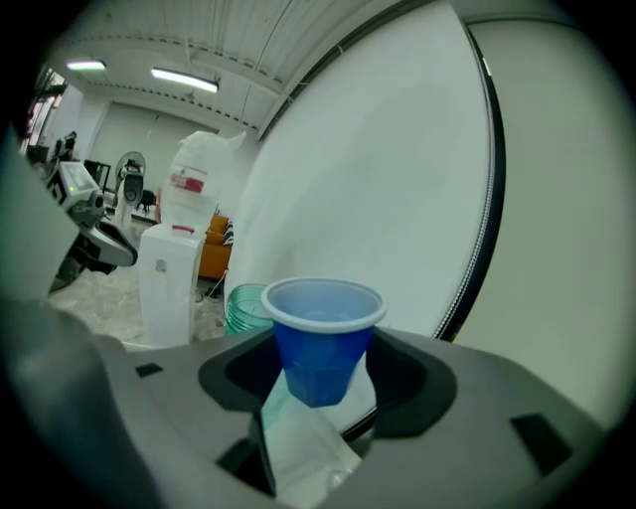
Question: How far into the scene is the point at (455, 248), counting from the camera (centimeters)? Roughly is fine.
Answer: 12 centimeters.

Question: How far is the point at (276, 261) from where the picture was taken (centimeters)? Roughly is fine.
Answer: 44 centimeters.

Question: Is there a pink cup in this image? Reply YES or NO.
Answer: NO.

